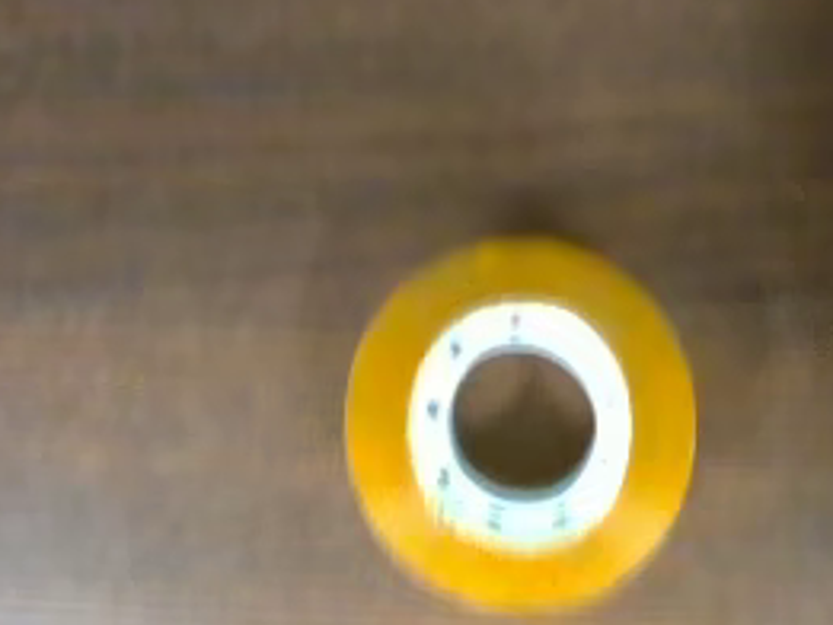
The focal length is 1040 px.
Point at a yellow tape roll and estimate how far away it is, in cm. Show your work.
Position in the image: (512, 550)
Edges: (520, 240), (520, 610)
Size in pixels = 610 - 240 = 370 px
Real size ≈ 5.7 cm
Distance from the camera = focal length * real size / size in pixels = 1040 * 5.7 / 370 = 16.0 cm
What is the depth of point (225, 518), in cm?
18.0
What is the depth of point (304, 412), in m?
0.179
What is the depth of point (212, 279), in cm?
17.8
